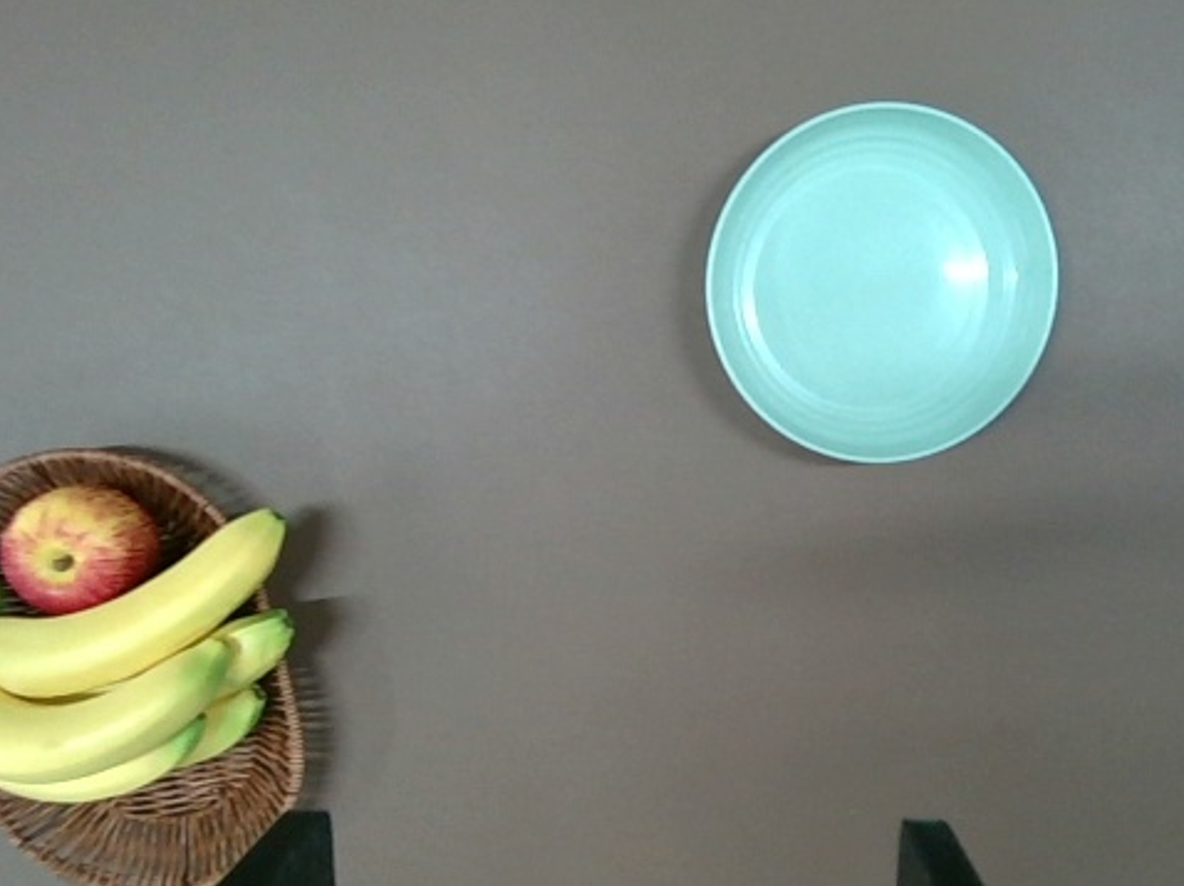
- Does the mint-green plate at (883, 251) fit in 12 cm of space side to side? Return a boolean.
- False
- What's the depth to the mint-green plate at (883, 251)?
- Somewhere near 55.4 cm.
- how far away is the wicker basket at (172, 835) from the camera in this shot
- It's 59.9 cm away.
